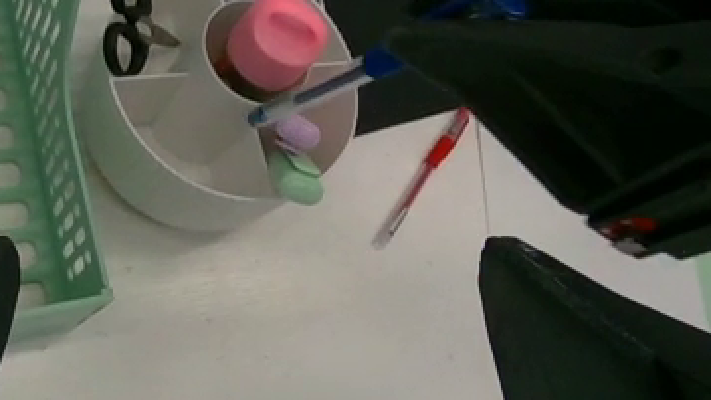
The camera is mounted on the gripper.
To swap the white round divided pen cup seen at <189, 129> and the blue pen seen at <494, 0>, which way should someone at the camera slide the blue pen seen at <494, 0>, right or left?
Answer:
Left.
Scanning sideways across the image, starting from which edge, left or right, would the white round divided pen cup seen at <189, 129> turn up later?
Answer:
Right.
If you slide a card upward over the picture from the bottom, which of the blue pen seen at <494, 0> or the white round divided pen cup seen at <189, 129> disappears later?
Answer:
The blue pen.
